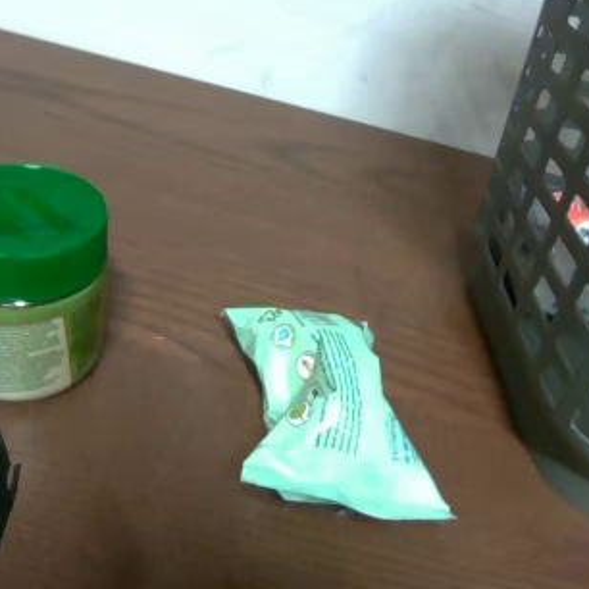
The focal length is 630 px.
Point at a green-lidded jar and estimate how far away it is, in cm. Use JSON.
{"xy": [18, 214], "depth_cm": 24.3}
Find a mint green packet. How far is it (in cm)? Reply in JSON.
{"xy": [333, 455], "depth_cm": 24.0}
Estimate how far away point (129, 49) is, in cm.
59.1
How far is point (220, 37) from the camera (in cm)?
57.9
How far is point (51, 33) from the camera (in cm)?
58.8
